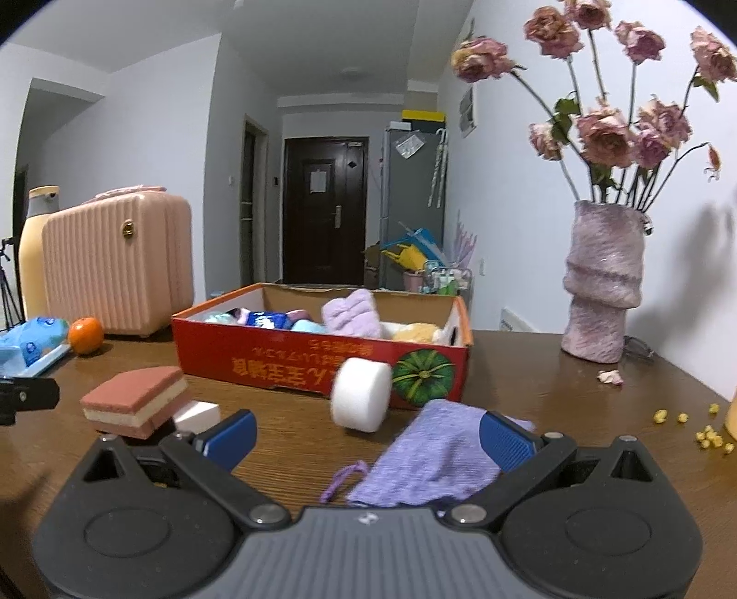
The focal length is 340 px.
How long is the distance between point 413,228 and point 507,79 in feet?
5.768

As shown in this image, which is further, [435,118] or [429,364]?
[435,118]

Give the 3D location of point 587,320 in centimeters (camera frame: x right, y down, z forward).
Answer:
(32.7, -1.9, 44.2)

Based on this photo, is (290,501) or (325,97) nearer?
(290,501)

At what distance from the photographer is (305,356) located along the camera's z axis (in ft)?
1.059

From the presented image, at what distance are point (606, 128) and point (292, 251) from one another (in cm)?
471.2

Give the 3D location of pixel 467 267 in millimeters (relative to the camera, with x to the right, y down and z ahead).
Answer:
(613, -408, 2069)

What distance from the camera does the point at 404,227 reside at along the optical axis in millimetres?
2826

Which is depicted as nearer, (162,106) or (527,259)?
(527,259)

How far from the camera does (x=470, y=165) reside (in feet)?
6.312

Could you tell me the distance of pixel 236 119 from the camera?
2659 millimetres

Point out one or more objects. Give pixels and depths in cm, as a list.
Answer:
- purple pouch [433,461]: 20.9 cm
- small white block [197,416]: 25.7 cm
- vase [604,286]: 40.0 cm
- red box [318,364]: 32.3 cm
- white foam roll [362,394]: 25.8 cm

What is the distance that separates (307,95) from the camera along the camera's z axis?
3719 millimetres

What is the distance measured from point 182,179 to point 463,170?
219.0 cm

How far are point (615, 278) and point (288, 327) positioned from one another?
17.50 inches

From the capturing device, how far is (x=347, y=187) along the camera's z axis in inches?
172.49

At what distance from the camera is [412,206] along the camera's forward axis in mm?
2820

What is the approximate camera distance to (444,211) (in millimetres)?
2812
